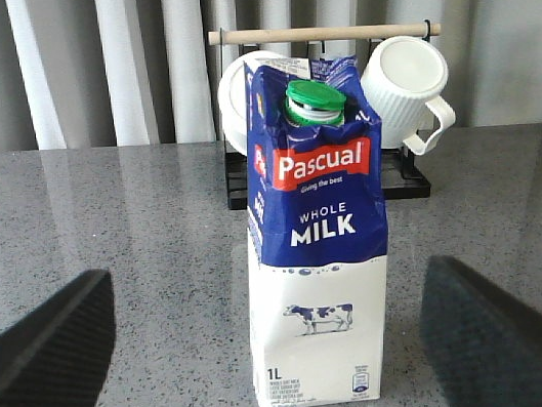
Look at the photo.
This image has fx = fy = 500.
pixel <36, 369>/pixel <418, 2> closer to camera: pixel <36, 369>
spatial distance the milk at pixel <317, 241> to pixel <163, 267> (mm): 233
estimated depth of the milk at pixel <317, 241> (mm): 255
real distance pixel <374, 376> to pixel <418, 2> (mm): 500
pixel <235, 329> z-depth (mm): 381
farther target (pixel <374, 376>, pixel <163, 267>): pixel <163, 267>
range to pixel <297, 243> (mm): 252
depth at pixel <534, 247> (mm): 465
